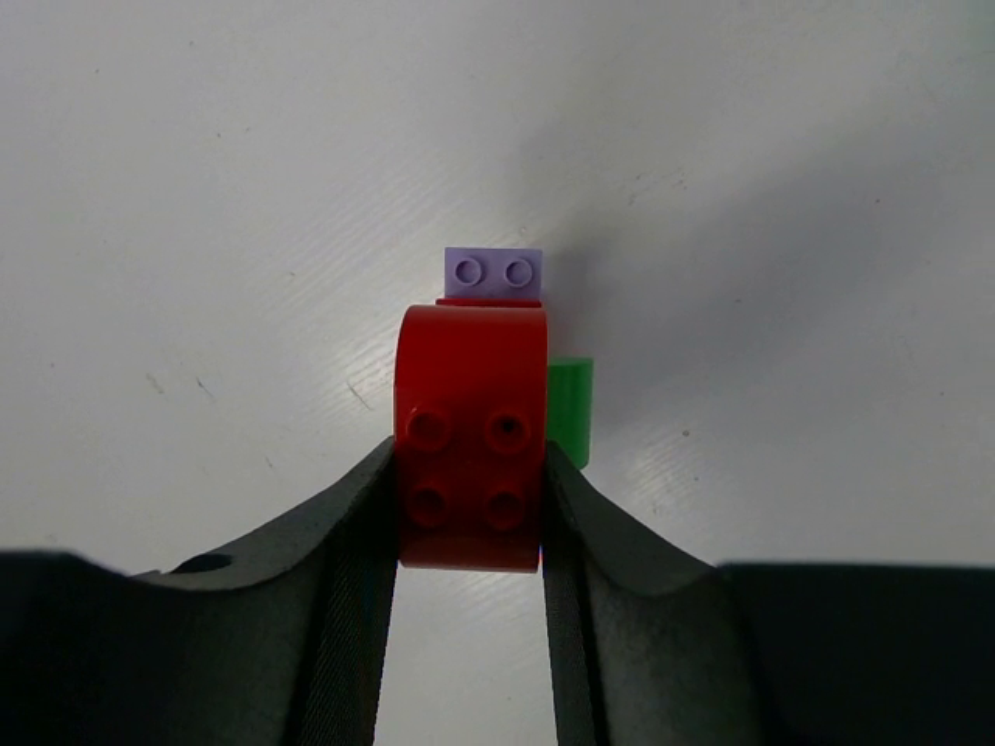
Reading the picture as a north-up map, is the purple brick near [496, 272] further north than the green brick near [572, 407]? -> Yes.
At a constant speed, which of the red brick near [470, 356] or the purple brick near [496, 272] would the camera reach sooner if heading straight for it? -> The red brick.
Using the usual image convention with the origin at the top-left corner, which has a smaller row index: the purple brick near [496, 272] or the green brick near [572, 407]? -> The purple brick.
Should the photographer's focus distance for the purple brick near [496, 272] be set nearer or farther compared with that for the red brick near [470, 356]? -> Farther.
